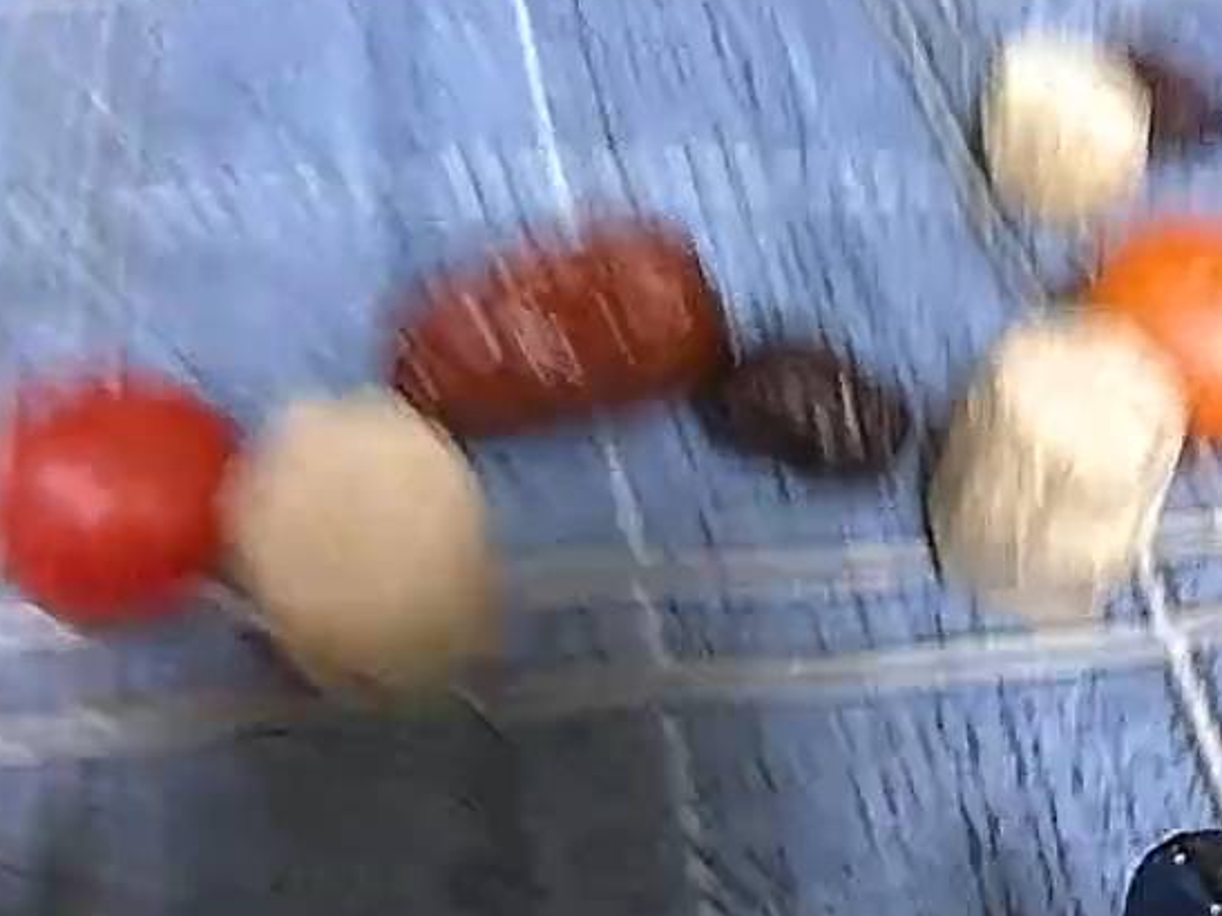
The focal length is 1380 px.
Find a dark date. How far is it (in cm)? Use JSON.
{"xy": [798, 401], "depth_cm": 16.7}
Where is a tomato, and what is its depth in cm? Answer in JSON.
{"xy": [103, 472], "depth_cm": 14.1}
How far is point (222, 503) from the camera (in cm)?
14.7
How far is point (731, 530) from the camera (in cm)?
16.9
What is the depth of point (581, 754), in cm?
15.0
